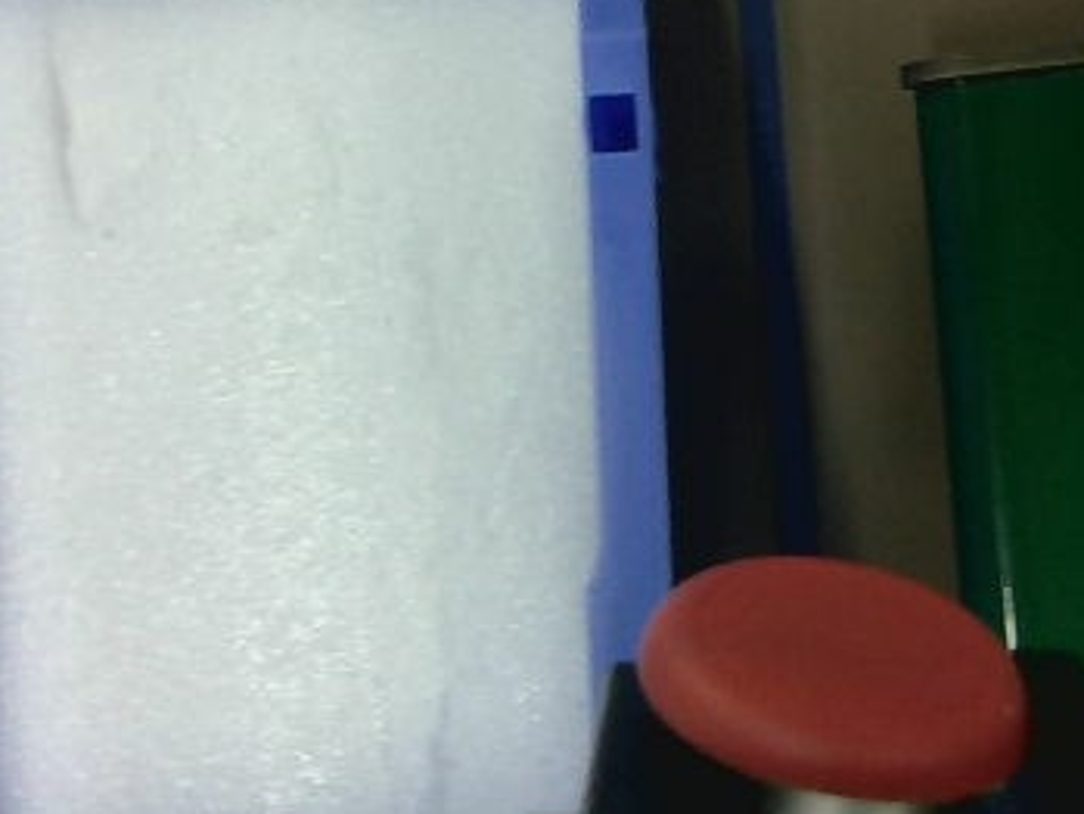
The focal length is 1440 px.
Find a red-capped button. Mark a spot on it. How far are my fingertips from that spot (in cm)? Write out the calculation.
Where the fingertips would meet: at (837, 748), depth ≈ 16.0 cm
Red-capped button: at (824, 675), depth ≈ 14.5 cm
Ahead = object depth − fingertip depth = 14.5 − 16.0 = -1.5 cm
Right of the fingertips ≈ -0.3 cm
Down from the fingertips ≈ -1.3 cm
Distance = √(ahead² + right² + down²) = √((-1.5)² + (-0.3)² + (-1.3)²) = 2.0 cm
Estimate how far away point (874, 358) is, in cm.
39.0
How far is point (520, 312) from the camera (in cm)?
35.8
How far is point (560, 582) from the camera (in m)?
0.357
